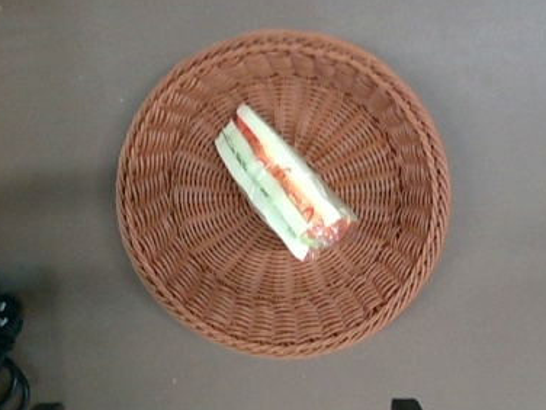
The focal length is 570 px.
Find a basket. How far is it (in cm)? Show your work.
Pixel: (173, 255)
Endpoints: (116, 194), (449, 194)
Size in the image = 449 - 116 = 333 px
Physical size ≈ 29.5 cm
Depth = focal length · physical size / size in the image = 570 · 29.5 / 333 = 50.5 cm
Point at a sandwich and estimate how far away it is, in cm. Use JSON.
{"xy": [283, 185], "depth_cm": 45.2}
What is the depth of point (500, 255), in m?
0.57
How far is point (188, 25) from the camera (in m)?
0.53
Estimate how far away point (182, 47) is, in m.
0.53
